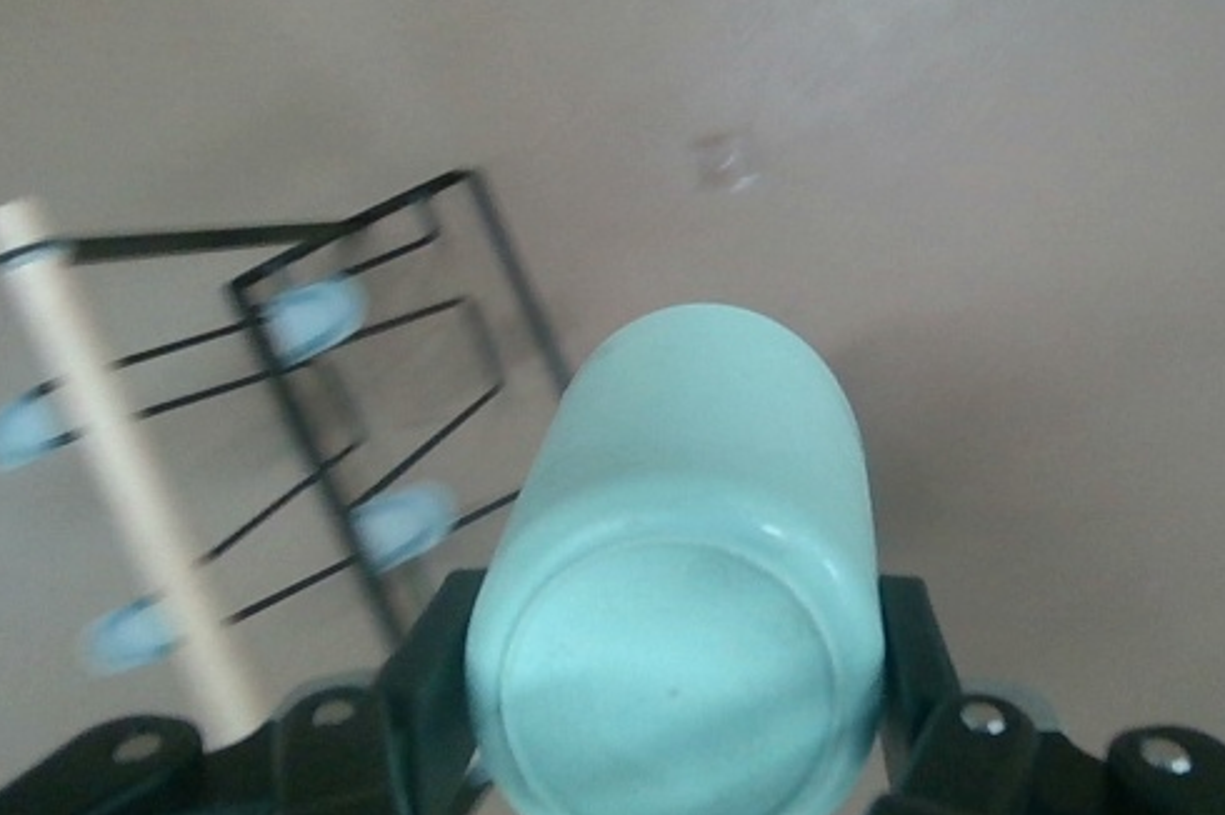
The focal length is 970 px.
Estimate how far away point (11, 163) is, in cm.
46.3
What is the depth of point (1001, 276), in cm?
40.1
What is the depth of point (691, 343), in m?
0.182
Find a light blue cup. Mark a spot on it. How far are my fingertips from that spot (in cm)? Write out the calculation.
Where the fingertips would meet: at (692, 621), depth ≈ 16.4 cm
Light blue cup: at (676, 638), depth ≈ 12.2 cm
Ahead = object depth − fingertip depth = 12.2 − 16.4 = -4.2 cm
Right of the fingertips ≈ 0.1 cm
Down from the fingertips ≈ -1.3 cm
Distance = √(ahead² + right² + down²) = √((-4.2)² + 0.1² + (-1.3)²) = 4.4 cm
